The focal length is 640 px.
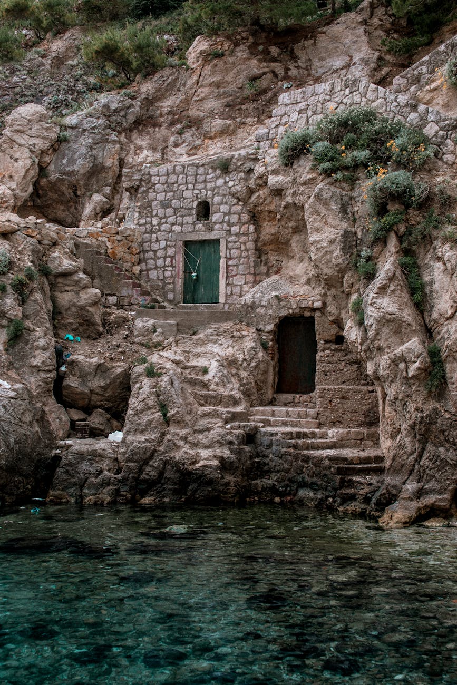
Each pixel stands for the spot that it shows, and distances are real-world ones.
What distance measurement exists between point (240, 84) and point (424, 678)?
19.9 m

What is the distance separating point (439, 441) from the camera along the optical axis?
1096 centimetres

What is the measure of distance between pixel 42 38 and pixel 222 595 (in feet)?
92.0

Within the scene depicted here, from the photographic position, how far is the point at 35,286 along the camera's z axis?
544 inches

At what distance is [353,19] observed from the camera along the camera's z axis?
71.1 ft

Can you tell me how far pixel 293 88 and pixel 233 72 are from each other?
2380 mm

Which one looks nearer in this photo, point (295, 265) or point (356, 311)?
point (356, 311)

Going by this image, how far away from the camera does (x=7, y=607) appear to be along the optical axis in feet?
21.6

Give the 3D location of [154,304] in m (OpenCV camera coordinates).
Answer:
(-1.89, -0.97, 16.33)

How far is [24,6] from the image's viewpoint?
28.1 meters

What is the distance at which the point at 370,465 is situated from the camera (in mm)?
11781

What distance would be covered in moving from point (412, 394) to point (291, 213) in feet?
19.7

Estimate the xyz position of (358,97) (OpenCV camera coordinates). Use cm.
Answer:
(294, -554, 1438)

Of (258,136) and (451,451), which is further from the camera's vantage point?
(258,136)

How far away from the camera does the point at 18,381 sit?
12.6 metres

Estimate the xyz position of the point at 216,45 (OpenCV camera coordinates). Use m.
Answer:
(-0.41, -10.43, 22.38)

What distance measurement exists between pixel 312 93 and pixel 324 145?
217cm

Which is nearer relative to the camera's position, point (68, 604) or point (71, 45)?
point (68, 604)

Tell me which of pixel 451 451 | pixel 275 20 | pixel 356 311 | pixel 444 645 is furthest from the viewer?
pixel 275 20

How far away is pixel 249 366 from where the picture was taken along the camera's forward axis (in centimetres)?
1458

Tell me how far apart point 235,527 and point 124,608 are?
3.54m

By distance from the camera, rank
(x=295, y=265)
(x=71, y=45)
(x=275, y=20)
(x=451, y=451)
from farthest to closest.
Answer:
(x=71, y=45)
(x=275, y=20)
(x=295, y=265)
(x=451, y=451)

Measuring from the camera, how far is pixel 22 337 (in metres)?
13.1
